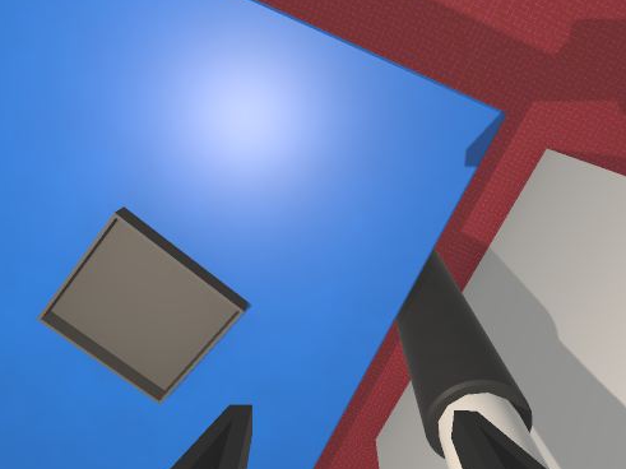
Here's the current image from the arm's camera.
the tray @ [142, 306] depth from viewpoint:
414 mm
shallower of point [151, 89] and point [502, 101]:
Point [151, 89]
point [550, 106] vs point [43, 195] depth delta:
567 mm
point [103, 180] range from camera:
385 mm
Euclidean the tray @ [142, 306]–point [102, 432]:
145 mm
